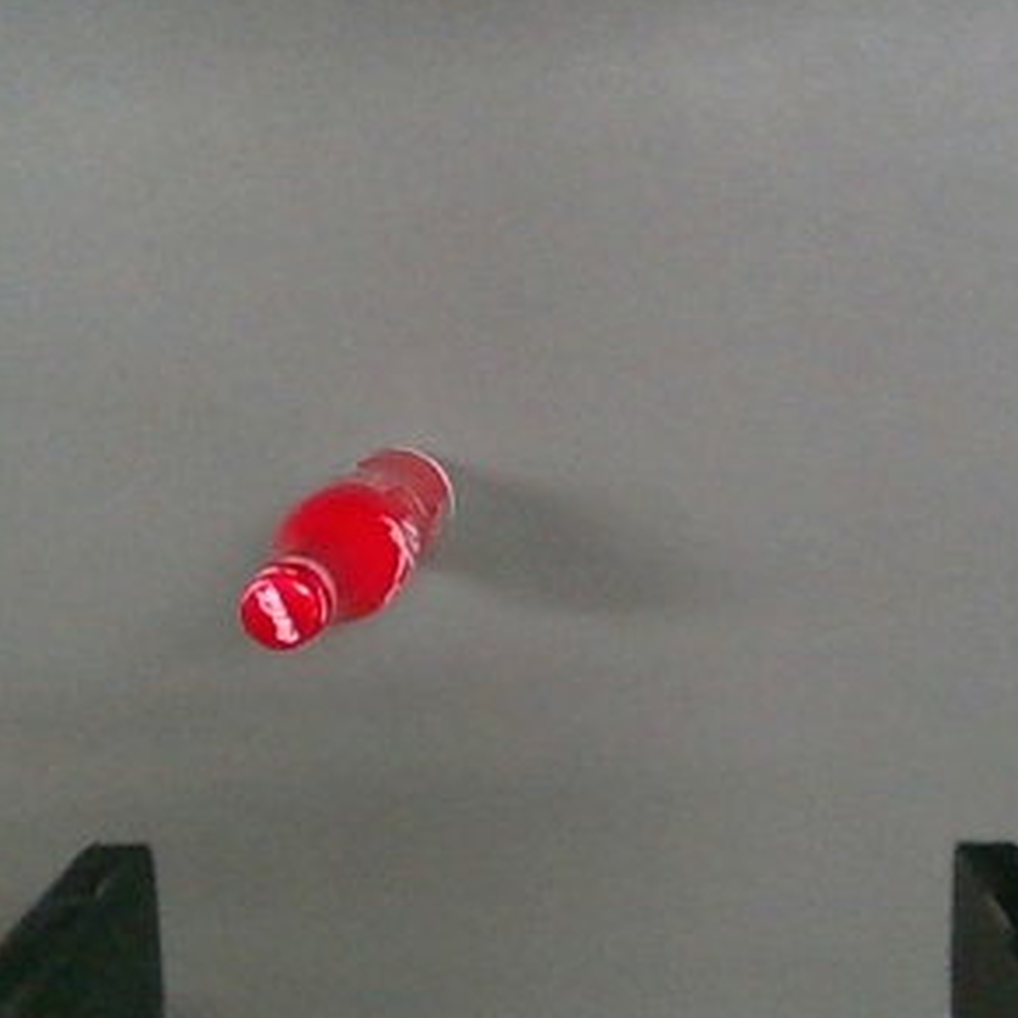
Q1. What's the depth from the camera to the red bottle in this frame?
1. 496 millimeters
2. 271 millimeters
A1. 1.

